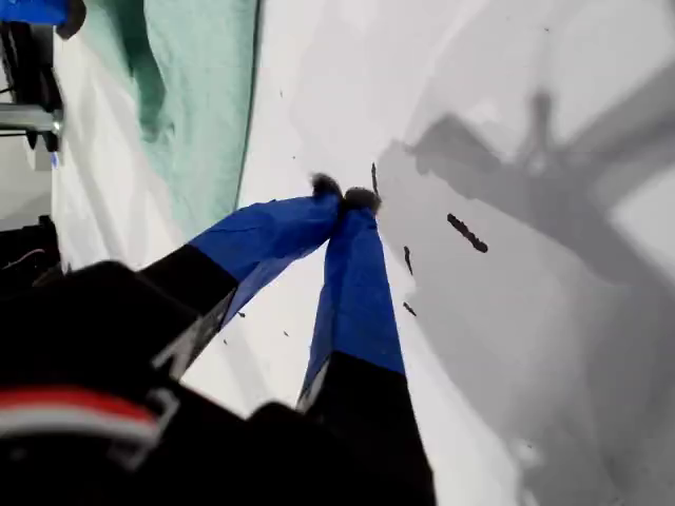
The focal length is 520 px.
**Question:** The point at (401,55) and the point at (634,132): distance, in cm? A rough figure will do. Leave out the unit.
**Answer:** 6

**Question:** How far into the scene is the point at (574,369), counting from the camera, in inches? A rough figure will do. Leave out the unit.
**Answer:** 5

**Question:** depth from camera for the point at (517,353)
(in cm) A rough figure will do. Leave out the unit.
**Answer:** 13

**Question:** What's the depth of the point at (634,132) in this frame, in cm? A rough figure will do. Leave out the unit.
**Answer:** 10

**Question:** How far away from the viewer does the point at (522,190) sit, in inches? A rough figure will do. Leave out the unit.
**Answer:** 5

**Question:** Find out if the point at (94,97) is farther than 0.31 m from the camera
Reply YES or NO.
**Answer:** YES

